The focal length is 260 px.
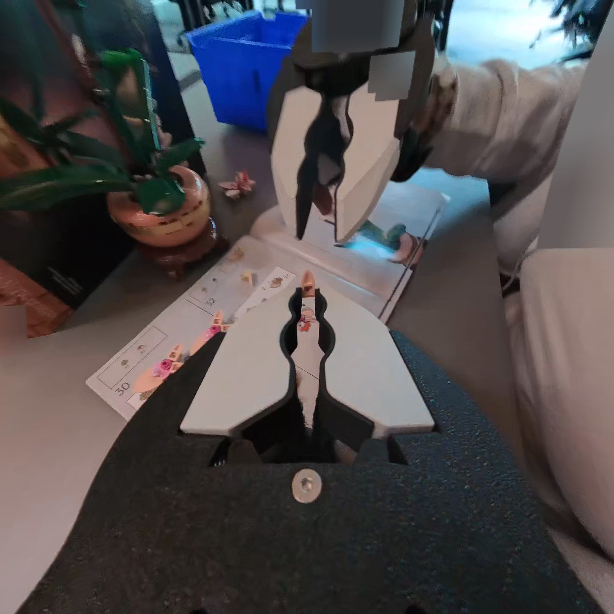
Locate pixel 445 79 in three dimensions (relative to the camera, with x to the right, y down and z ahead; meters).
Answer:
(0.105, -0.172, 0.195)

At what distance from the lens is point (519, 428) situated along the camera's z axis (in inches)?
7.25

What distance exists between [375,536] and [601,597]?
0.539ft

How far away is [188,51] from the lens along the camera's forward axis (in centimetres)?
247.6

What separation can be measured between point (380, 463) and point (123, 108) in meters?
0.29

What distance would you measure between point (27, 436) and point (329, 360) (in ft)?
0.78

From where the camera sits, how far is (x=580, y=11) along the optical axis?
212.4 centimetres

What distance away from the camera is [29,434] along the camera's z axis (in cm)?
18.1

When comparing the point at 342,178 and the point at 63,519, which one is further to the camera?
the point at 63,519

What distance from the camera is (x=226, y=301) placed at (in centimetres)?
24.2

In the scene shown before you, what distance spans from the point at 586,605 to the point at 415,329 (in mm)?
197

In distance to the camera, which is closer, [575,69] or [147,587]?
[147,587]

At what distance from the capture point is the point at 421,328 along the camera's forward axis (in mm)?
228

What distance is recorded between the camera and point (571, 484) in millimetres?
134

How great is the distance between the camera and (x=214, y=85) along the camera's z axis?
1.236 feet

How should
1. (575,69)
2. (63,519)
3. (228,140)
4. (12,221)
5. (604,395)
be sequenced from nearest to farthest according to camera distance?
1. (604,395)
2. (63,519)
3. (12,221)
4. (575,69)
5. (228,140)

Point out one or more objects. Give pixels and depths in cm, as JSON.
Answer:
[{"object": "pink pot", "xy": [168, 235], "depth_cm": 21.7}, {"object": "blue bin", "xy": [246, 66], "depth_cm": 33.9}, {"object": "loose flower", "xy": [237, 186], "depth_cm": 32.6}, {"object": "beige cushion", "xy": [564, 365], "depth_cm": 14.8}, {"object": "open instruction booklet", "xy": [352, 265], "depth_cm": 26.6}, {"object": "dark box", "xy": [50, 265], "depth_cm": 20.7}]

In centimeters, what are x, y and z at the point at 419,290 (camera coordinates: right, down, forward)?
(10.9, -1.6, 25.0)
